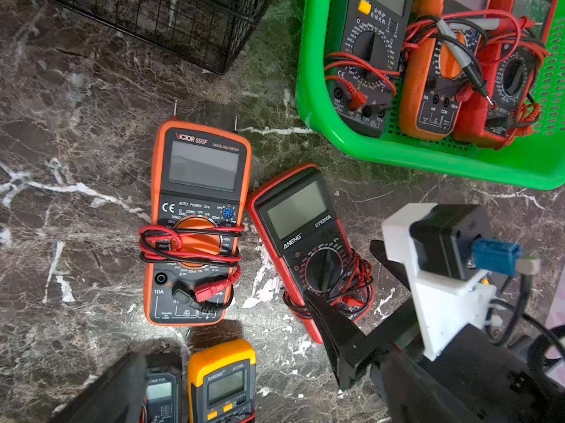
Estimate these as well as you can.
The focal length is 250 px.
The range from the camera to the green basket seen at (419, 159) is 213 mm.
The range from the camera to the orange multimeter seen at (197, 217) is 216 mm.
Going by the hand-eye camera, the hand must shift toward the green basket seen at (419, 159) up.
